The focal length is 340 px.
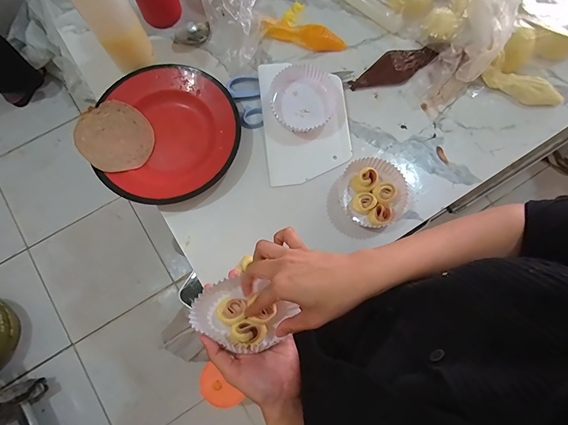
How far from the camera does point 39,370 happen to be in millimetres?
1200

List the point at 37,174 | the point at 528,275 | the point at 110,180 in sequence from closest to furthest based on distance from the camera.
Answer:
the point at 528,275, the point at 110,180, the point at 37,174

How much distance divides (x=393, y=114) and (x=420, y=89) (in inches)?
2.20

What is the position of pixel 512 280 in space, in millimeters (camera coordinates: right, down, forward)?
(154, 46, 232)

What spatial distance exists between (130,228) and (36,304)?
43.1 cm

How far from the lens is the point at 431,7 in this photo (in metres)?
0.53

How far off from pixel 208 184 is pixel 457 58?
409mm

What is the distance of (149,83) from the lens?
0.52 meters

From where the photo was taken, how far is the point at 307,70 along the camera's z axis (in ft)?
1.69

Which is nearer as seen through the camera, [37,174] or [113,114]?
[113,114]

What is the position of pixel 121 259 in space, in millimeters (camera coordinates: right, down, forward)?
(-621, 178, 1316)

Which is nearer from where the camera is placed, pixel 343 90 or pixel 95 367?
pixel 343 90

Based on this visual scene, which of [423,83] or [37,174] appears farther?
[37,174]

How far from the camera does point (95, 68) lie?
0.55 meters

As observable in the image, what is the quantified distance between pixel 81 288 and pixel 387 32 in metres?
1.32

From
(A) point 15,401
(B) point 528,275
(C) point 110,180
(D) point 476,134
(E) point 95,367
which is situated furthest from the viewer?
(E) point 95,367

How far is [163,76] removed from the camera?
0.52 metres

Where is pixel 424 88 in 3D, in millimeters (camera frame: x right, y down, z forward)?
(218, -192, 532)

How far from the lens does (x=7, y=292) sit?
1.27 metres

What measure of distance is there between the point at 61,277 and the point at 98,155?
103.7 cm

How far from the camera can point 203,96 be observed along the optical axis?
1.698ft

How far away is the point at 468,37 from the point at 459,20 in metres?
0.03

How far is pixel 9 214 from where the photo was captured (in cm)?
136.5
